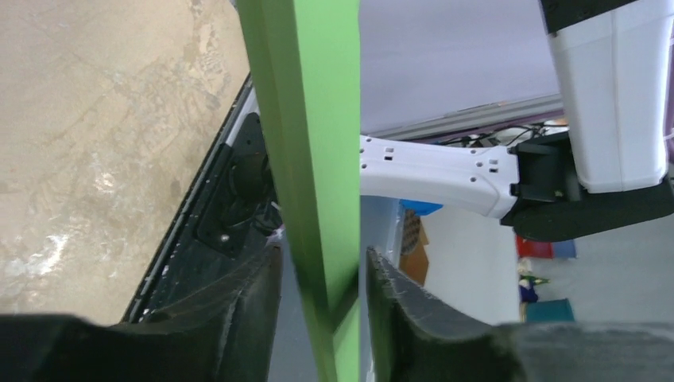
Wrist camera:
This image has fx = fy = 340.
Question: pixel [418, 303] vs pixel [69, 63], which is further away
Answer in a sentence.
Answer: My answer is pixel [69, 63].

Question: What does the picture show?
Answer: A wrist camera view shows a long green piece between two dark gripper fingers, with a white and black robot arm and a shiny beige floor behind.

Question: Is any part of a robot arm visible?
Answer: Yes, a white and black one.

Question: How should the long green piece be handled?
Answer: Grip it gently but firmly and move it slowly so its long ends don't hit anything.

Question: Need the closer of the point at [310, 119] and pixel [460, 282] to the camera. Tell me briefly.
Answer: The point at [310, 119], by the look of it.

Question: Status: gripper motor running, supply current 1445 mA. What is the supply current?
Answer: The supply current is 1445 mA.

